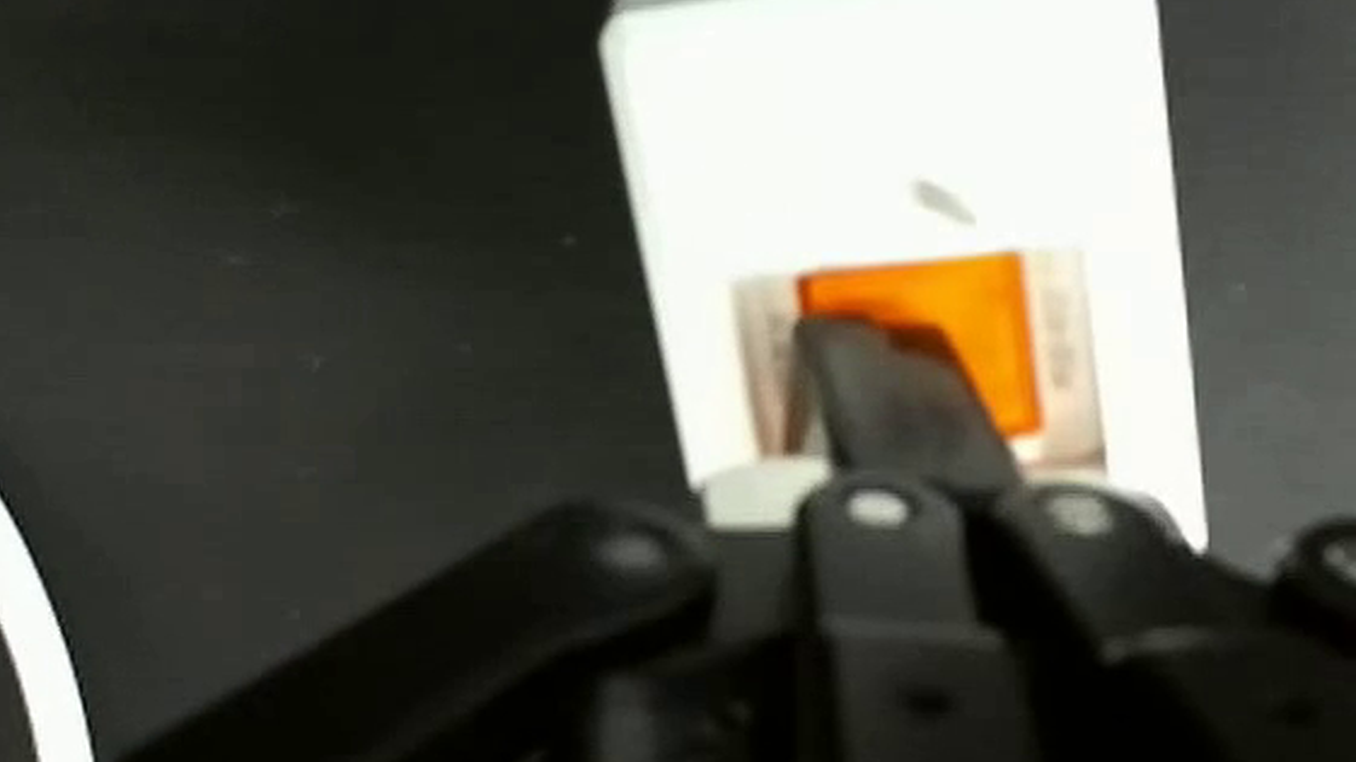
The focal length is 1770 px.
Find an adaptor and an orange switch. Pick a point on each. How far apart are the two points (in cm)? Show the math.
Adaptor: at (878, 83), depth ≈ 16.9 cm
Orange switch: at (953, 301), depth ≈ 17.4 cm
Offset in the image plane ≈ 2.2 cm
Depth offset = 17.4 − 16.9 = 0.5 cm
Total distance = √(offset in the image plane² + depth offset²) = √(2.2² + 0.5²) = 2.3 cm
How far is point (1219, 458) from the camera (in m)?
0.211
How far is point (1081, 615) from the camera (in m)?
0.115
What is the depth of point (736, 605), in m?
0.125
